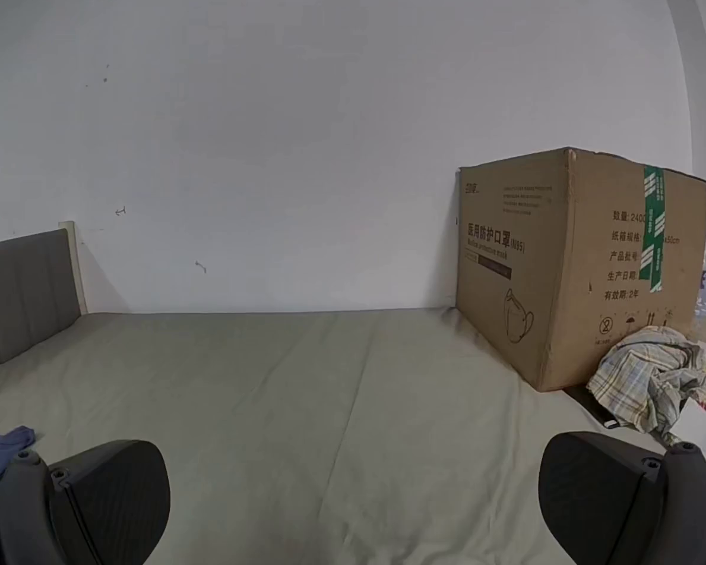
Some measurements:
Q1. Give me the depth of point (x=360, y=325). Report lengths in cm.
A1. 103.3

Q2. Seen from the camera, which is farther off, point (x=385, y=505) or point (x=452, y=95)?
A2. point (x=452, y=95)

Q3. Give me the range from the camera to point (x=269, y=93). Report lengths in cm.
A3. 100.5

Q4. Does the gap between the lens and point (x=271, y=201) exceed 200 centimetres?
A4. No.

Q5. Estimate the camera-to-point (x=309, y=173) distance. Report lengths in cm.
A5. 108.2

